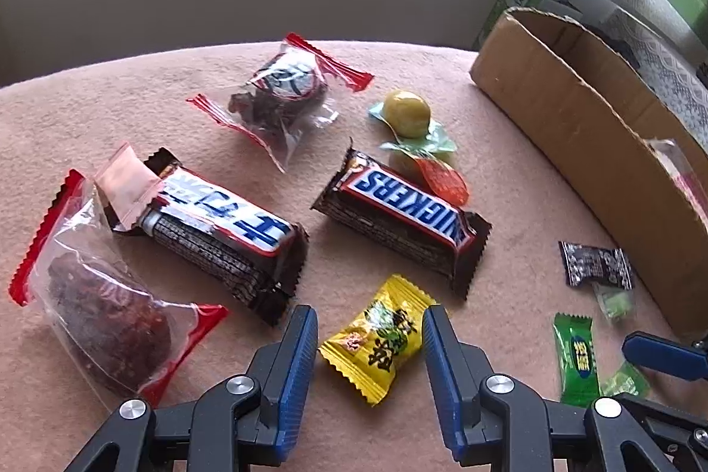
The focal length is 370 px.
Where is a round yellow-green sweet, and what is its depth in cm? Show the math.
Location: (407, 114)
Edges: (382, 115), (431, 115)
Apparent span = 431 - 382 = 49 px
Physical span ~ 2.6 cm
Distance from the camera = focal length * physical span / apparent span = 370 * 2.6 / 49 = 19.6 cm
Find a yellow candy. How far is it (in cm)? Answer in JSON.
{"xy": [379, 340], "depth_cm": 12.3}
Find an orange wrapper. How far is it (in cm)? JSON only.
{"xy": [442, 179], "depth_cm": 15.8}
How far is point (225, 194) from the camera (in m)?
0.126
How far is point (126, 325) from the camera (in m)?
0.080
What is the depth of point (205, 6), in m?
0.517
